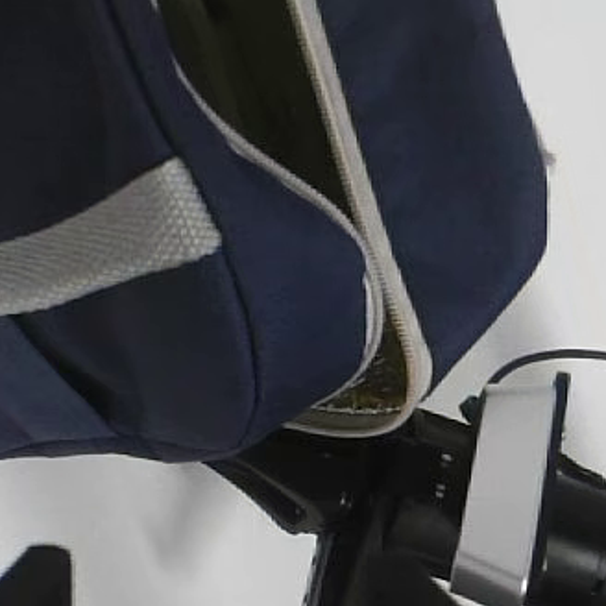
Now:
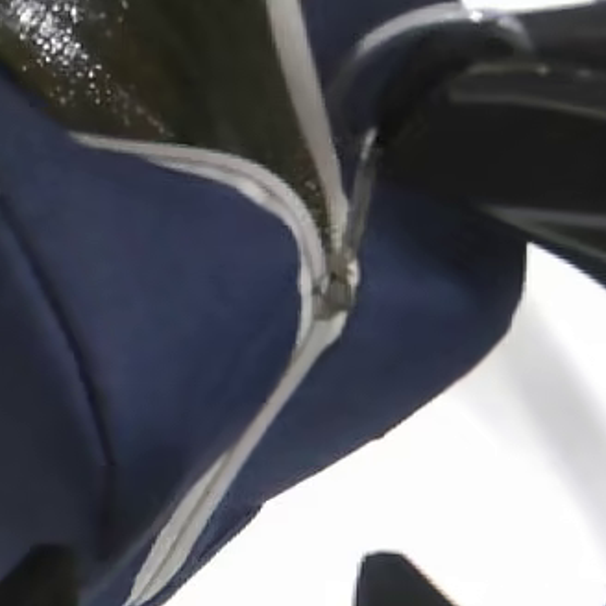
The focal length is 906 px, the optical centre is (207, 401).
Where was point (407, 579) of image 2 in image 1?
on the gripper
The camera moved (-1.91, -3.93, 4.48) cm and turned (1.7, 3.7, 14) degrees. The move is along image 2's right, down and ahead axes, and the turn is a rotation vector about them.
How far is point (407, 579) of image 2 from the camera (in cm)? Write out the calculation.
Same point in image 1: it moves with the camera, so can't triangulate
Depth ≈ 10.7 cm
